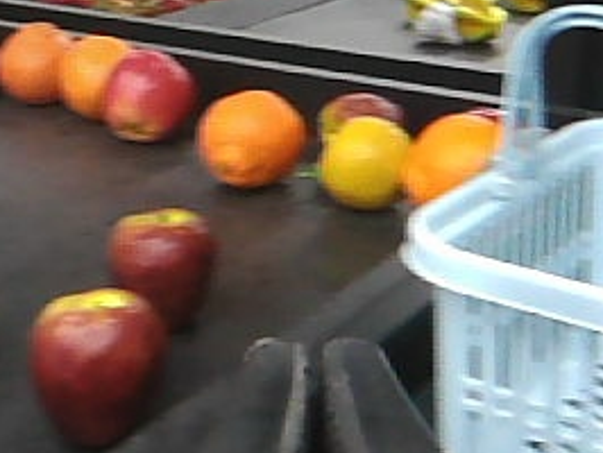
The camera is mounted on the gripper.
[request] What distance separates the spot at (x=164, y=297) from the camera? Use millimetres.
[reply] The spot at (x=164, y=297) sits about 742 millimetres away.
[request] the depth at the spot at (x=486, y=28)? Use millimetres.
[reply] About 1546 millimetres.
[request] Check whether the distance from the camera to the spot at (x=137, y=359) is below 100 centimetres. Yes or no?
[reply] yes
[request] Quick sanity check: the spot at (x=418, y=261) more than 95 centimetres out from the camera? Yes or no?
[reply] no
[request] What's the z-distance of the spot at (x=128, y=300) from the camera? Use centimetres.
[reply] Looks like 64.1 centimetres.
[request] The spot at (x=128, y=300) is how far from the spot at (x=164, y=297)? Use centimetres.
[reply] It's about 10.1 centimetres.
